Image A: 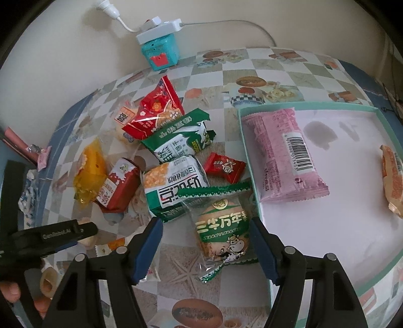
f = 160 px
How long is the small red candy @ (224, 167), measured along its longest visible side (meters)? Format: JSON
{"result_m": 0.045}
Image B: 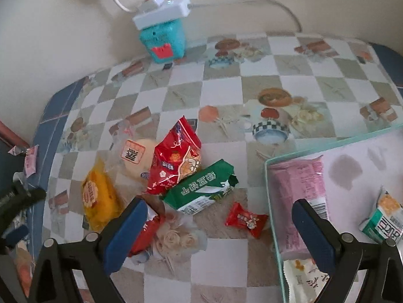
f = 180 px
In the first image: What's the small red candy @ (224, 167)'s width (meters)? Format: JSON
{"result_m": 0.023}
